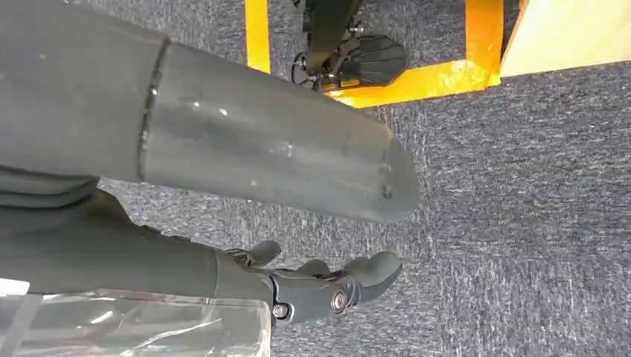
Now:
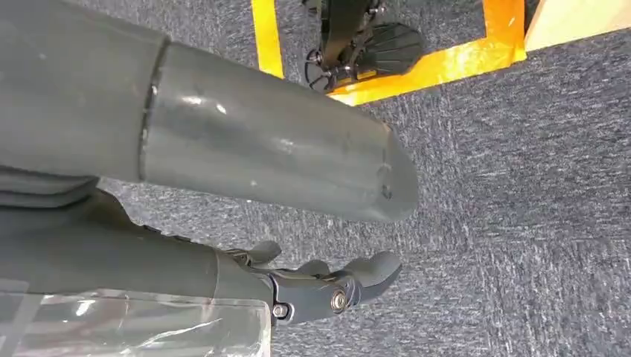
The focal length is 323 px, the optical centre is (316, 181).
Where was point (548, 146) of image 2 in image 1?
[512, 169]
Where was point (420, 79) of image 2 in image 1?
[400, 93]
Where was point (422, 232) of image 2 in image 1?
[389, 239]
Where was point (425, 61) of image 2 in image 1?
[407, 75]
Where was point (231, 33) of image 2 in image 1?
[223, 27]
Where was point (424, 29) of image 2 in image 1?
[409, 44]
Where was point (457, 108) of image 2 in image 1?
[432, 125]
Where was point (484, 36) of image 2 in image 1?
[464, 57]
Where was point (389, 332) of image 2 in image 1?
[351, 331]
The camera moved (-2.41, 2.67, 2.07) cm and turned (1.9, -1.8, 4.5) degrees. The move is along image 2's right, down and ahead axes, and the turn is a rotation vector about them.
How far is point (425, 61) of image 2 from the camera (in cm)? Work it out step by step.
In image 1: (407, 75)
Lens distortion: small
Without the rotation = (407, 75) rotated by (-1.9, 1.8, -4.5) degrees = (409, 79)
Disparity in y = 79 − 61 = 18 px
Pixels from centre = 79 − 181 = -102 px
Depth = (focal length × move down − pixels from centre × move ahead) ÷ disparity = (323 × 2.67 − (-102) × 2.07) ÷ 18 = (862.41 − (-211.14)) ÷ 18 = 1073.55 ÷ 18 = 59.6 cm
